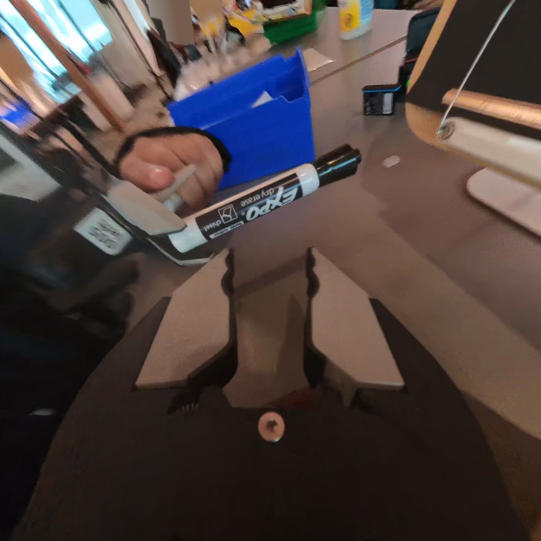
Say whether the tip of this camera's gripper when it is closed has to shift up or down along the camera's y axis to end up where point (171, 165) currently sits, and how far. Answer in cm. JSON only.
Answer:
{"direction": "up", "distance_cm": 7.1}

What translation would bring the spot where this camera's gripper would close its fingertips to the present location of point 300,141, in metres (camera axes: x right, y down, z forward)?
(0.044, -0.173, 0.176)

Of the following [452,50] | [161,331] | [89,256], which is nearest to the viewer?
[161,331]

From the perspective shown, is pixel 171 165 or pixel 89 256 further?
pixel 89 256

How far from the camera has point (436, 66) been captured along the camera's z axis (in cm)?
18.0

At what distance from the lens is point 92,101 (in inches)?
154.46

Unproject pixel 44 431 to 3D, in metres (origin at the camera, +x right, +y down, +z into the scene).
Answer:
(-0.278, 0.199, 0.279)

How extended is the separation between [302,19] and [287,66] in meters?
0.66

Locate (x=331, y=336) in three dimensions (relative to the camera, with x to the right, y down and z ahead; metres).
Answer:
(0.020, 0.022, 0.075)

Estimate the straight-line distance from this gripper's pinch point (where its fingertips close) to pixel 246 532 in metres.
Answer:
0.13

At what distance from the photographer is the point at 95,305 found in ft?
1.15

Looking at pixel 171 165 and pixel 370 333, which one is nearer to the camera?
pixel 370 333

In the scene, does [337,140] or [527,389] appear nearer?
[527,389]

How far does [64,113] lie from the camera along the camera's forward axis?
191.7 cm

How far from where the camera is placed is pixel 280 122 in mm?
304

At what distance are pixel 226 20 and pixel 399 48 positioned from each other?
3.530ft

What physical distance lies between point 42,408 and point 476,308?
1.584 feet

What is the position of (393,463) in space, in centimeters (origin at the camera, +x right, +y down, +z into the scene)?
(2.4, 3.8, 4.4)

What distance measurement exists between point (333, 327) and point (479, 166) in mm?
302

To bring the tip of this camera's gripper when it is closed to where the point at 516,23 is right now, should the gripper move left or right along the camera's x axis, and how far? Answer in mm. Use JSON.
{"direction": "right", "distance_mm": 150}

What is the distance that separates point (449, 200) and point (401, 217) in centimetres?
5.0

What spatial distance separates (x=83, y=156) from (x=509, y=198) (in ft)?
14.70

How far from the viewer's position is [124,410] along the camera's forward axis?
56mm

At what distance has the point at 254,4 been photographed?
2.504ft

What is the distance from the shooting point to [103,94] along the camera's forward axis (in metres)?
4.44

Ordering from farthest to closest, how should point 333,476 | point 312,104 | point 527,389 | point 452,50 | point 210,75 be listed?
1. point 210,75
2. point 312,104
3. point 452,50
4. point 527,389
5. point 333,476

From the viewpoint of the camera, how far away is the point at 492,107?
149mm
